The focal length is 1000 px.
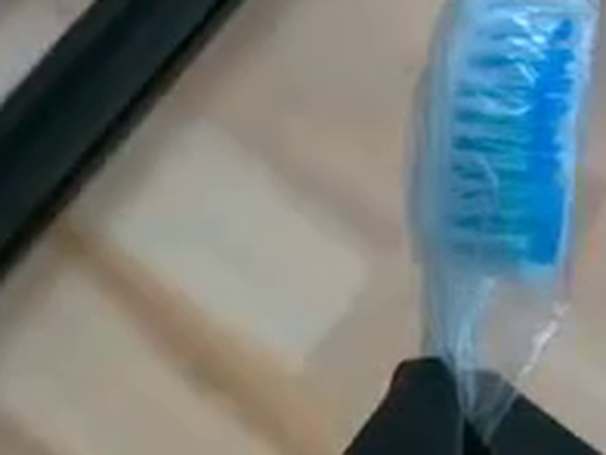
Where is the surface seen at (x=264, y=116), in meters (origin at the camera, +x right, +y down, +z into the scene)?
(-0.009, -0.027, 0.241)

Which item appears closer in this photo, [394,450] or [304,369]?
[394,450]

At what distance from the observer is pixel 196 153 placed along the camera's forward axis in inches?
9.39

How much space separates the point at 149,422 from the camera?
0.727 ft

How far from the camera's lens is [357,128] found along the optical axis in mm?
239

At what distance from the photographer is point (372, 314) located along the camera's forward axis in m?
0.227

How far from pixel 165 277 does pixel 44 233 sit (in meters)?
0.030

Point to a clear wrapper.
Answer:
(508,134)

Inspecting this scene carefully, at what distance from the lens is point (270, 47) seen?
0.246m

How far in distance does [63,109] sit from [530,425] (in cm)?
16.4

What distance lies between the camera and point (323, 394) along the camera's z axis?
0.728 feet

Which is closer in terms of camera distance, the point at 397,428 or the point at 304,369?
the point at 397,428

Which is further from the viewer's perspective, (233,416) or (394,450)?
(233,416)

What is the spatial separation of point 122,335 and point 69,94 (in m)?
0.055

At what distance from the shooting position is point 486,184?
9.5cm

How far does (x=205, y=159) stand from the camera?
238mm

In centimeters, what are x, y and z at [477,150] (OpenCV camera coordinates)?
(1.7, -0.7, 9.5)

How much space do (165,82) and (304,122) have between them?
0.112 feet
